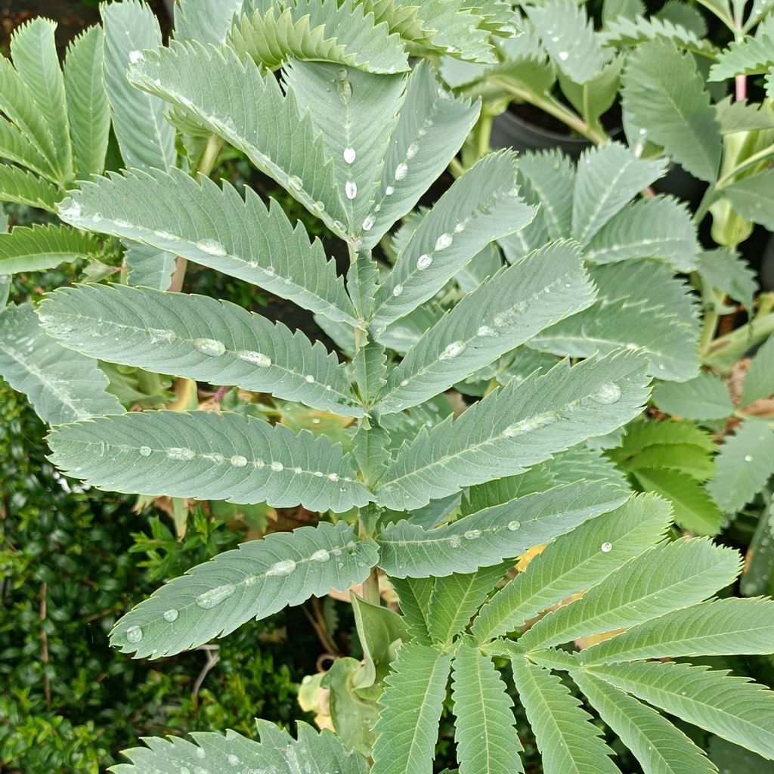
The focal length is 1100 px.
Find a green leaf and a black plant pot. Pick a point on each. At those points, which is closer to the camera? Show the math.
Green leaf: at (208, 459), depth ~ 46.1 cm
Black plant pot: at (574, 148), depth ~ 88.3 cm
Compare the depths: 46.1 < 88.3
Closer to the camera: green leaf
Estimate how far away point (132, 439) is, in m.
0.45
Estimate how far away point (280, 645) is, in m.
0.69
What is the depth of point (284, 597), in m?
0.47
